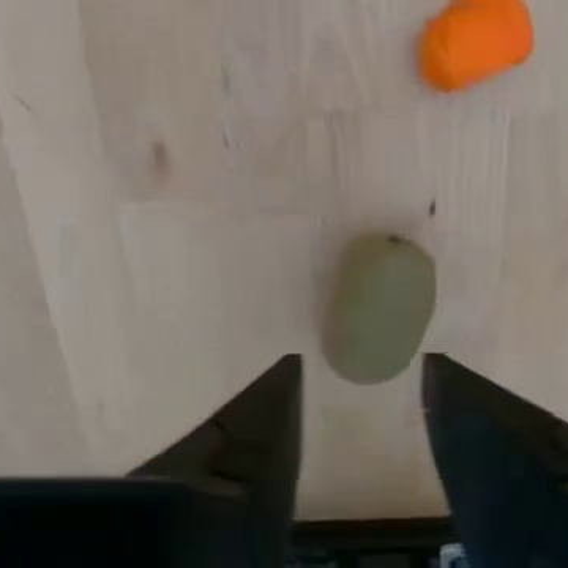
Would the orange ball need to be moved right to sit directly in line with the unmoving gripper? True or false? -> false
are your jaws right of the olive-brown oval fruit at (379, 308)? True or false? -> false
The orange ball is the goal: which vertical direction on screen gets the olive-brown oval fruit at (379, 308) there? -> up
